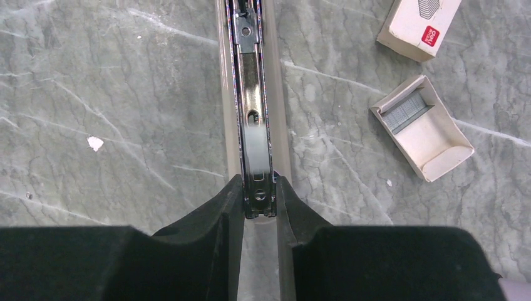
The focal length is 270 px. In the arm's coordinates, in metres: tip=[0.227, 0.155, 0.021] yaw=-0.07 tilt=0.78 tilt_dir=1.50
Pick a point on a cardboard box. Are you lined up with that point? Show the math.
Cardboard box: at (412, 114)
Where the gripper would land if lowered vertically: (259, 183)
Error right in the picture ≈ 0.089 m
Error up in the picture ≈ 0.038 m
Picture right, in the arm's axes = (cos(yaw), sin(yaw)) = (cos(-0.07), sin(-0.07)) = (0.998, -0.070)
Picture up, in the arm's axes = (-sin(yaw), cos(yaw)) = (0.070, 0.998)
Move = error right · picture right + error up · picture up = 0.089 · (0.998, -0.070) + 0.038 · (0.070, 0.998) = (0.091, 0.032) m
New position = tip + move = (0.227, 0.155) + (0.091, 0.032) = (0.318, 0.187) m
Length of the move = √(0.091² + 0.032²) = 0.096 m
Lined up (within 0.02 m)? 0.096 ≥ 0.02, so no
